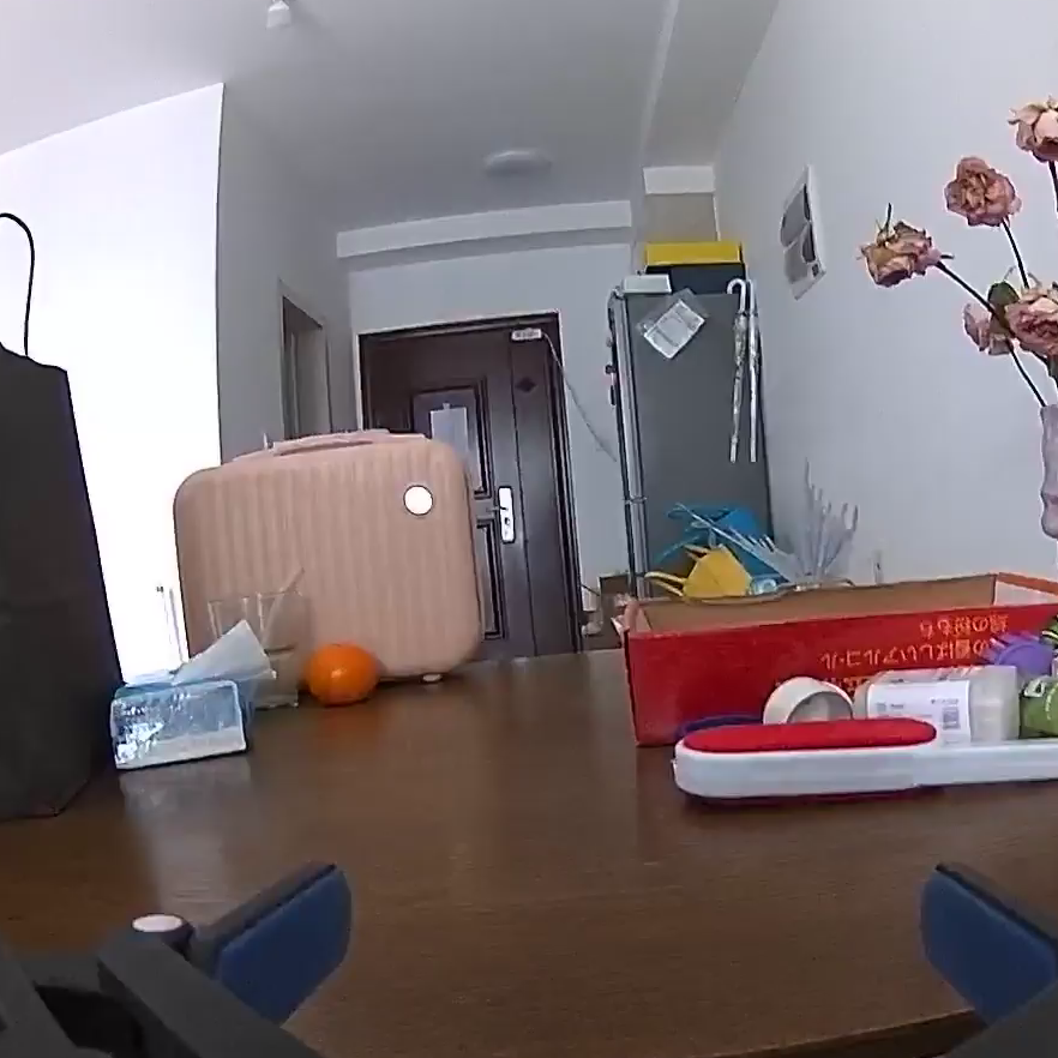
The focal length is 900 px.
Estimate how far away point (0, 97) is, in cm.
216.7
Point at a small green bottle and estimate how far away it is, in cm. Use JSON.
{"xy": [1053, 705], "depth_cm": 45.5}
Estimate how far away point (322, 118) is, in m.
3.093
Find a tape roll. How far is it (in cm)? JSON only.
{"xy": [800, 699], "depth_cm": 46.4}
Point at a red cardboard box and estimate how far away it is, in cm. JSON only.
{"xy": [693, 656], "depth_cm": 54.5}
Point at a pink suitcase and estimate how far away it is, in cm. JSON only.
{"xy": [367, 510], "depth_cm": 82.5}
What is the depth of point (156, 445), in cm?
276.5
